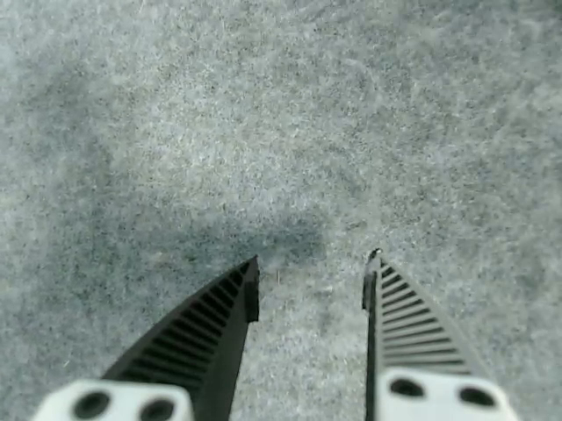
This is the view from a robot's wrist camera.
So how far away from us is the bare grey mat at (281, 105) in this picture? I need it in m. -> Estimated at 0.159 meters.
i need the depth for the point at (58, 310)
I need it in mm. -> Close to 175 millimeters.
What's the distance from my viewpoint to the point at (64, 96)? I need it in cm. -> Maybe 17.9 centimeters.
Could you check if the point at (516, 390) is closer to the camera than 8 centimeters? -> No.
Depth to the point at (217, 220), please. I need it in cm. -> 16.2 centimeters from the camera.
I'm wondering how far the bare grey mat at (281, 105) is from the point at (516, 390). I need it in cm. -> Straight line: 13.5 centimeters.
